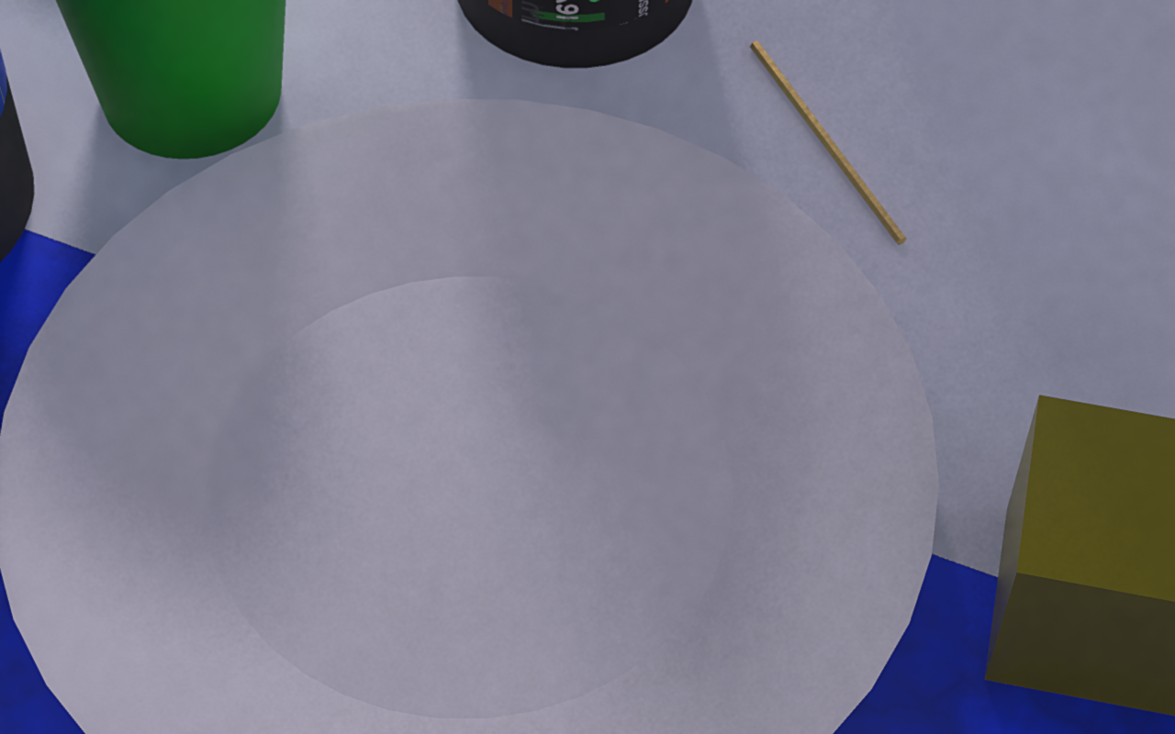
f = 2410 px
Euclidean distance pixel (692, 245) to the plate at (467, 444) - 0.079 m
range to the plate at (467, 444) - 0.583 m
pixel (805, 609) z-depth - 0.547 m
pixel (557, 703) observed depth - 0.542 m
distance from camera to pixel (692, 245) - 0.609 m
